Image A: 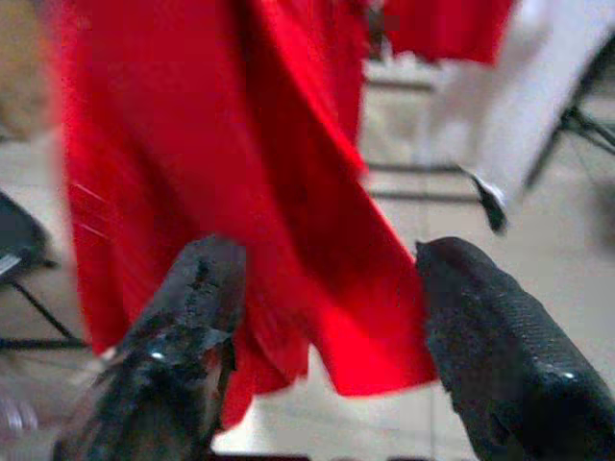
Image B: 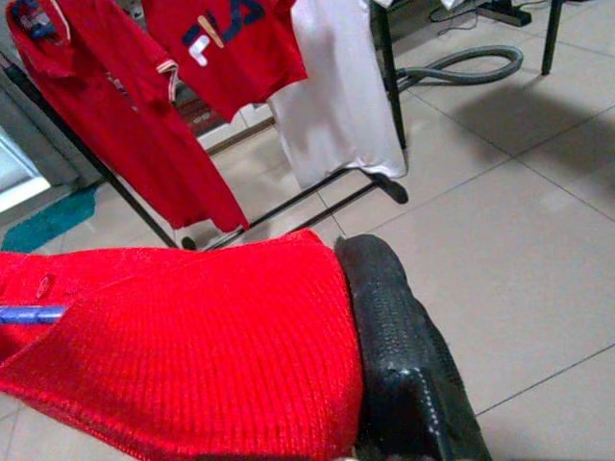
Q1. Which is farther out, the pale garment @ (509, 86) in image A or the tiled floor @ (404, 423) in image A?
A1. the pale garment

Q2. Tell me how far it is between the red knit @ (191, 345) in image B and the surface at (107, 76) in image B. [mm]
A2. 903 millimeters

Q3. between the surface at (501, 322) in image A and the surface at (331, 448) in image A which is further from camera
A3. the surface at (331, 448) in image A

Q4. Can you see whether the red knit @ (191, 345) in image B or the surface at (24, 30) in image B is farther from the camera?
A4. the surface at (24, 30) in image B

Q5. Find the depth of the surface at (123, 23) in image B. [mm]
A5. 677 millimeters

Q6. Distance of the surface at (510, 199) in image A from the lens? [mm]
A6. 1019 millimeters

